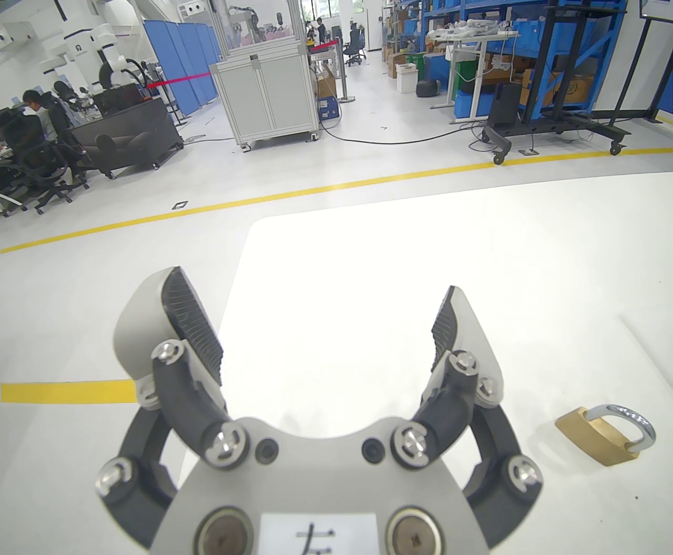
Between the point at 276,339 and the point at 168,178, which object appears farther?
the point at 168,178

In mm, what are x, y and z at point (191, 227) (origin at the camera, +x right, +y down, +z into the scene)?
(-974, -360, 1782)

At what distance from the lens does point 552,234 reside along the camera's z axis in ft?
1.071

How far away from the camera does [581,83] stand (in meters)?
1.946

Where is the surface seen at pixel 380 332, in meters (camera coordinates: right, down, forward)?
(0.058, 0.059, 0.270)

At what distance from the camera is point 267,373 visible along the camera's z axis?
0.257 metres

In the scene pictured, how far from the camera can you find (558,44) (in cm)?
170.1

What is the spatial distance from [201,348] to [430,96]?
175.12 inches

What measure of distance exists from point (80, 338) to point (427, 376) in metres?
1.667

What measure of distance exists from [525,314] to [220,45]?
3.318m

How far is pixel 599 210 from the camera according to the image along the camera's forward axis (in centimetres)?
34.2

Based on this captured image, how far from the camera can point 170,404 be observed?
6.6 cm

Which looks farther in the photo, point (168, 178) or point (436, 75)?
point (436, 75)

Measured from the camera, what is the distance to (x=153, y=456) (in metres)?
0.068

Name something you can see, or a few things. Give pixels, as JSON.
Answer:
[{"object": "padlock", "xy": [604, 437]}]

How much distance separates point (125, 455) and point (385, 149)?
2.616 metres

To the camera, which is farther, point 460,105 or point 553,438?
point 460,105

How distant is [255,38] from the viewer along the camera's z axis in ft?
7.967
